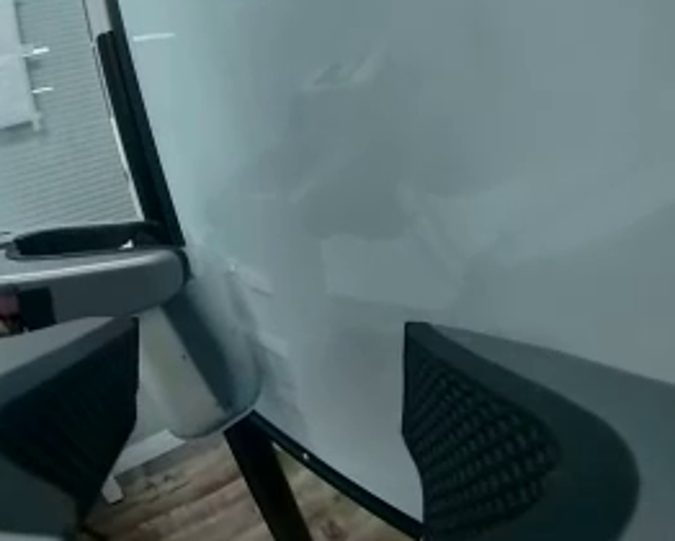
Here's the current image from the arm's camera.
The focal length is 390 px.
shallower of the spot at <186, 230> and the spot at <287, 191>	The spot at <287, 191>
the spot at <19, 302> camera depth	14 cm
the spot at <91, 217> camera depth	109 cm
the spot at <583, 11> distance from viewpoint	6 cm
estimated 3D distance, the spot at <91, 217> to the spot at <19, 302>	116 cm
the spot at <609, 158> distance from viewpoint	7 cm
